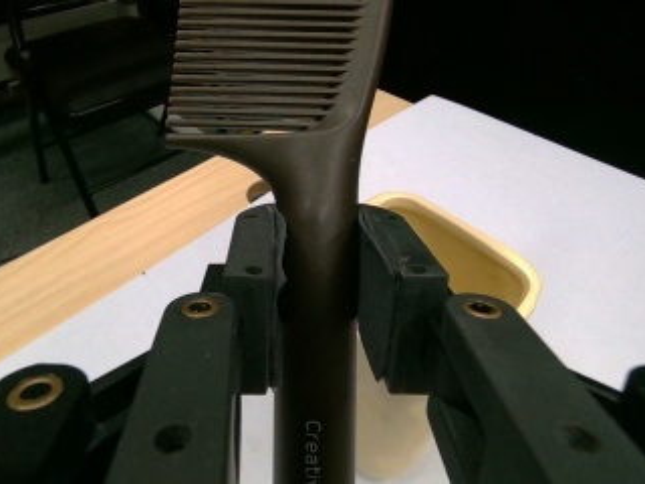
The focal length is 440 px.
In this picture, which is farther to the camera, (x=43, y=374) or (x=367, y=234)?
(x=367, y=234)

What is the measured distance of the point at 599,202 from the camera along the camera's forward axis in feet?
1.35

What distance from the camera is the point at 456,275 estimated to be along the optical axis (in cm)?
21.8

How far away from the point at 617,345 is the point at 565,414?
301 mm

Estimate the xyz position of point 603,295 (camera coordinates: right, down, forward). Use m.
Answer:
(0.202, 0.039, 0.332)

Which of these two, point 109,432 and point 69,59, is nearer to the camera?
point 109,432

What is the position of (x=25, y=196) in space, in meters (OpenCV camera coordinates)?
(-0.929, -0.142, 1.289)

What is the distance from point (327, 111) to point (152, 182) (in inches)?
54.68

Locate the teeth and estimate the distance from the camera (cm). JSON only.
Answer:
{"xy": [263, 61], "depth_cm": 10.0}

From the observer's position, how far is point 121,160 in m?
1.43

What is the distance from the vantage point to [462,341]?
0.222ft

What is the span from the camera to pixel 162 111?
62.66 inches

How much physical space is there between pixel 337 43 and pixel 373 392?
0.13m

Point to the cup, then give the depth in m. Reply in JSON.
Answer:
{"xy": [464, 259], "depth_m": 0.209}

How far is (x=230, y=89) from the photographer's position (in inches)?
3.88

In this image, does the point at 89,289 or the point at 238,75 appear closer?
the point at 238,75

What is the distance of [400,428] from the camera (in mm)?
174

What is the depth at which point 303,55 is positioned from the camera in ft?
0.33

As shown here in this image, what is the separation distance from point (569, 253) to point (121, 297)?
340mm
